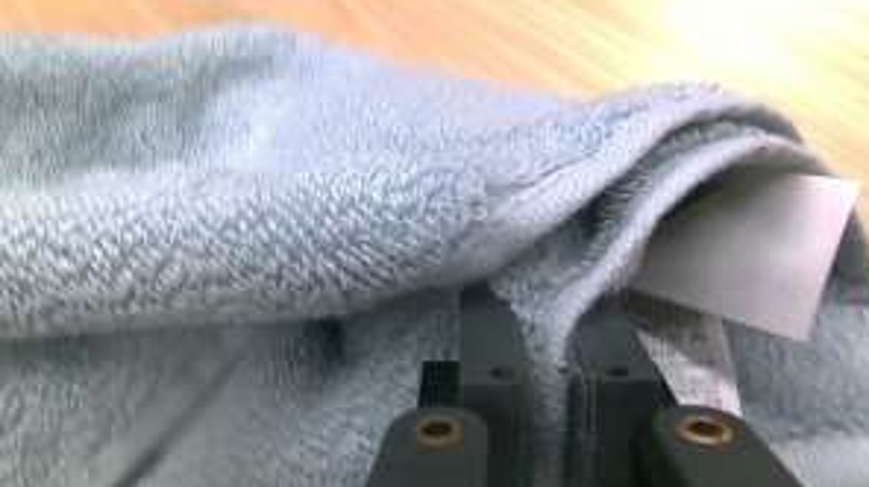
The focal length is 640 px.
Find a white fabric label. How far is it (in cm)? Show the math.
Location: (738, 262)
Opposite edges: (682, 215), (832, 265)
Size in the image = sqrt((832 - 682)^2 + (265 - 215)^2) = 158 px
Physical size: about 3.0 cm
Depth = focal length * physical size / size in the image = 640 * 3.0 / 158 = 12.2 cm
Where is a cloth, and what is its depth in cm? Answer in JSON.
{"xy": [183, 221], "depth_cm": 9.1}
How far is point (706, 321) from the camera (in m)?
0.130
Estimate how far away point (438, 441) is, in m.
0.067
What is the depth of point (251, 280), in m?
0.092
